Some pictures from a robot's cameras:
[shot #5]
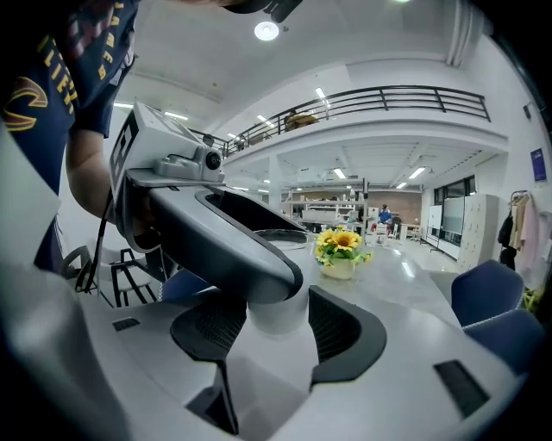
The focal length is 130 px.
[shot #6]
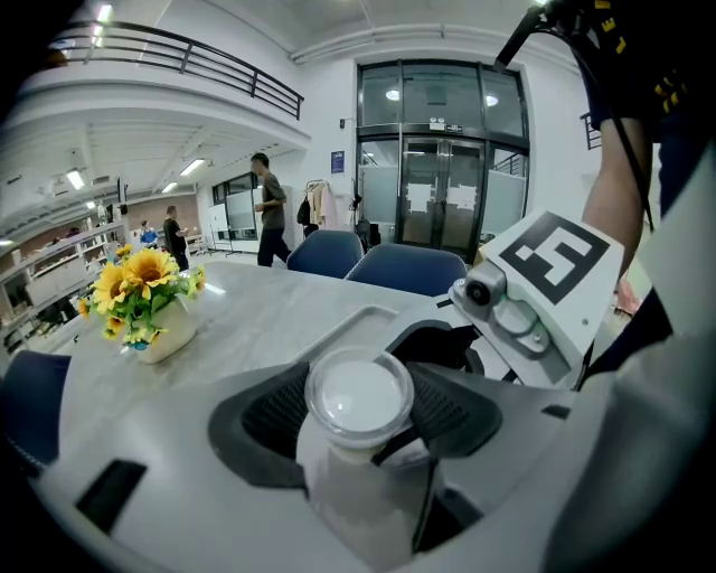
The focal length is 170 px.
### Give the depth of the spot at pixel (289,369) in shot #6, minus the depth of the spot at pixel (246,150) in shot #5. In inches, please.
-138.6 inches.

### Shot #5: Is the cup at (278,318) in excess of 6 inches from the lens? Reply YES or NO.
NO.

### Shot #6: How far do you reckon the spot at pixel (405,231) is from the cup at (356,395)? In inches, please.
Roughly 144.5 inches.

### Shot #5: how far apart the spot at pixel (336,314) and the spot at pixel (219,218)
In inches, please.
Roughly 3.3 inches.

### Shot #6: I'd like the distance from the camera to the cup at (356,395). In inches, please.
Roughly 3.1 inches.

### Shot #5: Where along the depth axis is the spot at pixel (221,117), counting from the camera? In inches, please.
Roughly 176.4 inches.

